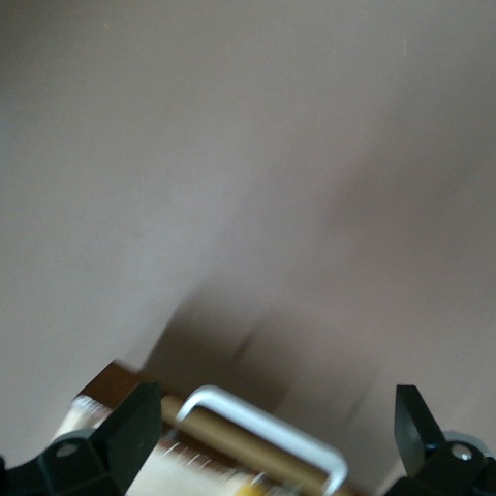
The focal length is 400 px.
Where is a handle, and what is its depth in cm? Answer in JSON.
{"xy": [217, 400], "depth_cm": 35.4}
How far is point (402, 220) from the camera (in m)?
0.49
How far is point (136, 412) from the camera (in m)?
0.13
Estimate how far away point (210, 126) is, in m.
0.46
